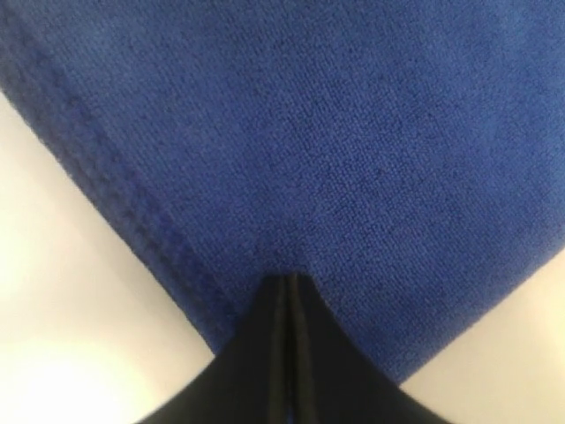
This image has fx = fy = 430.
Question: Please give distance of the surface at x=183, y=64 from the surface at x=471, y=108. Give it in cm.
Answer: 9

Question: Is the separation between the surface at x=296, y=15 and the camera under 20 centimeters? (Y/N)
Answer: Y

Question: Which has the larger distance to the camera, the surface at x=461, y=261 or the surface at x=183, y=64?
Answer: surface at x=461, y=261

